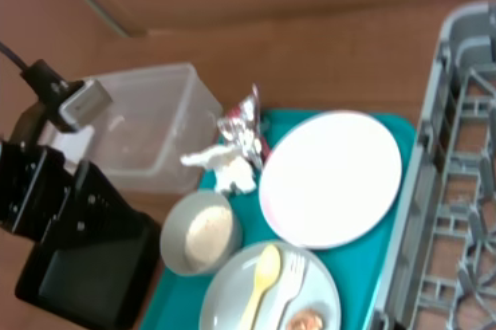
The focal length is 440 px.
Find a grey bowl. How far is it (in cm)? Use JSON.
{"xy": [197, 201], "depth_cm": 61.9}
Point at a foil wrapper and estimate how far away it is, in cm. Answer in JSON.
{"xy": [239, 125], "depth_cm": 62.8}
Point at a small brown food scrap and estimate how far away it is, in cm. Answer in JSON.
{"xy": [304, 327], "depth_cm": 48.3}
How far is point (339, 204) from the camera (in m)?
0.537
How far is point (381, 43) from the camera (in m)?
0.613
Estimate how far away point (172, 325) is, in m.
0.599
